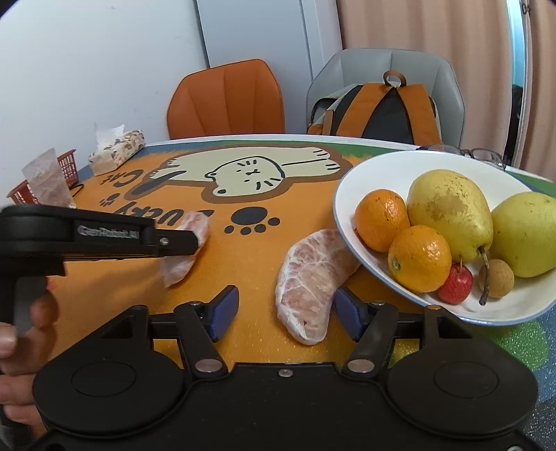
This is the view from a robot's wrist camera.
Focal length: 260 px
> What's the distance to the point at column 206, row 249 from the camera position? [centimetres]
22.7
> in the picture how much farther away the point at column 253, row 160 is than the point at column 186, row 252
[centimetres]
20.4
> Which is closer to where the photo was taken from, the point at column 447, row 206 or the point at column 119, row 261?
point at column 447, row 206
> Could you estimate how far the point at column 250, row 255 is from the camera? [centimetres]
21.4
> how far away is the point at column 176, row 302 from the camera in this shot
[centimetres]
18.1
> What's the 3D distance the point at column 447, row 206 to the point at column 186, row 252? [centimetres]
17.1
